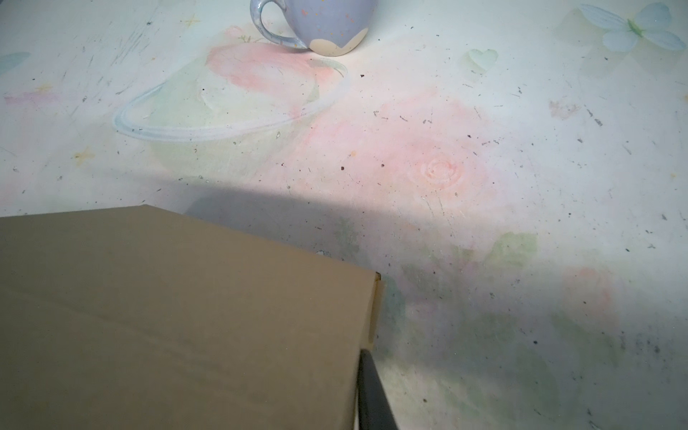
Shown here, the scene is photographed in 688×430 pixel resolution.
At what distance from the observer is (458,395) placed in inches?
6.99

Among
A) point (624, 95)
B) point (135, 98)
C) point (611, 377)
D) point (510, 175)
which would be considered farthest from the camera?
point (135, 98)

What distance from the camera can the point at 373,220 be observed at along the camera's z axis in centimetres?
22.7

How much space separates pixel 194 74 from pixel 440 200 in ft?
1.08

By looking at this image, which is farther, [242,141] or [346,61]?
[346,61]

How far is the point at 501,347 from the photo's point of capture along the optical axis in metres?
0.19

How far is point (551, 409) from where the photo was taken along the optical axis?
0.564 feet

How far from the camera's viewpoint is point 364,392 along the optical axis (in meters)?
0.07

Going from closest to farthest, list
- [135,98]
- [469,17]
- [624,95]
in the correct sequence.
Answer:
[624,95], [135,98], [469,17]

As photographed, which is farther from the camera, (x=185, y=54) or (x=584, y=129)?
(x=185, y=54)

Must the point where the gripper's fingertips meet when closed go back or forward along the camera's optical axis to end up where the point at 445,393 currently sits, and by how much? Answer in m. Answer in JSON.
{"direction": "forward", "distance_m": 0.084}

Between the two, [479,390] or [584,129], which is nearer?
[479,390]

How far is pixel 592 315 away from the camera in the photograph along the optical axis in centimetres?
19.1

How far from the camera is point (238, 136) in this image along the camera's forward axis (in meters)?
0.27

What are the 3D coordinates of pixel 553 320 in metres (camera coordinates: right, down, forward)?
(0.161, 0.071, 0.192)

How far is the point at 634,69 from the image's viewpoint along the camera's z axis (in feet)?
0.90

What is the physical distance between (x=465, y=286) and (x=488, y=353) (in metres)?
0.05

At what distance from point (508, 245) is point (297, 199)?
0.645ft

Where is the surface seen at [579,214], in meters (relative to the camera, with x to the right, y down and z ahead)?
(0.209, -0.009, 0.220)

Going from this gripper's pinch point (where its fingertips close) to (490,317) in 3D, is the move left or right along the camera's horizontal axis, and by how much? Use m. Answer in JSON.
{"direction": "right", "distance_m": 0.113}

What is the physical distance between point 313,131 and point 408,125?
103 millimetres

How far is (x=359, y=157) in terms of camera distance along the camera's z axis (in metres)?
0.25

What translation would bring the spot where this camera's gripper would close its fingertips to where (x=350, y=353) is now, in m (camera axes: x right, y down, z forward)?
(0.001, 0.000, 0.006)

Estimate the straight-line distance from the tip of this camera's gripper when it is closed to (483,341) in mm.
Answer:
145

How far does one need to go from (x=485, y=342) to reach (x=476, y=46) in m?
0.31

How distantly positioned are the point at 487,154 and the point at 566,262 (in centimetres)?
11.3

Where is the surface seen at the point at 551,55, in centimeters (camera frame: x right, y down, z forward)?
(23.9, -18.9, 28.8)
